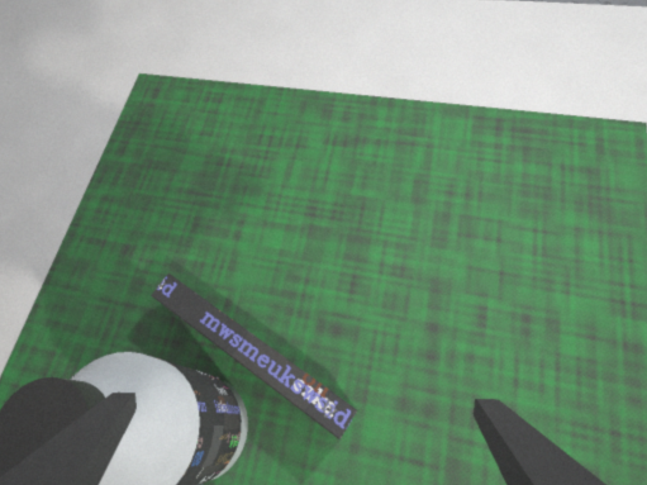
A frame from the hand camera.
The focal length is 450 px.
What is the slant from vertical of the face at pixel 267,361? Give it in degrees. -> 90
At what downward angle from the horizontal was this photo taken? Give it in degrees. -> 68
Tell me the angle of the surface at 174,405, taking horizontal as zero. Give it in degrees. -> 62
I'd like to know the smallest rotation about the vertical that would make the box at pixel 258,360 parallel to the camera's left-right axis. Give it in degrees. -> 34
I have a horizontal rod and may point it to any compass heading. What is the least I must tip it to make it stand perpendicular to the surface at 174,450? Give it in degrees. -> 27
